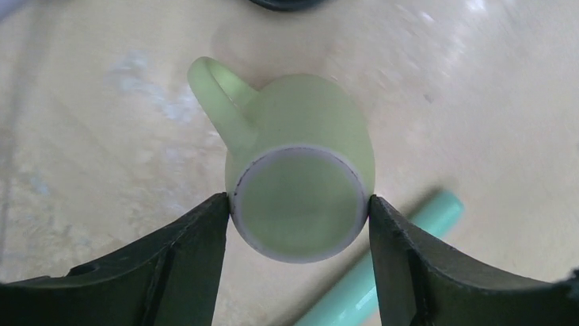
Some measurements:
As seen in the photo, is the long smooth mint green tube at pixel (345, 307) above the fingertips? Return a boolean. False.
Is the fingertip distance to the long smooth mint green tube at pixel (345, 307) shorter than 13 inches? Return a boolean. True
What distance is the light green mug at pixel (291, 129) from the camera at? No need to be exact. Its depth is about 5 inches.
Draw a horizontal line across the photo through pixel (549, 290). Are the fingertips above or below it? The fingertips appear above pixel (549, 290) in the photo.
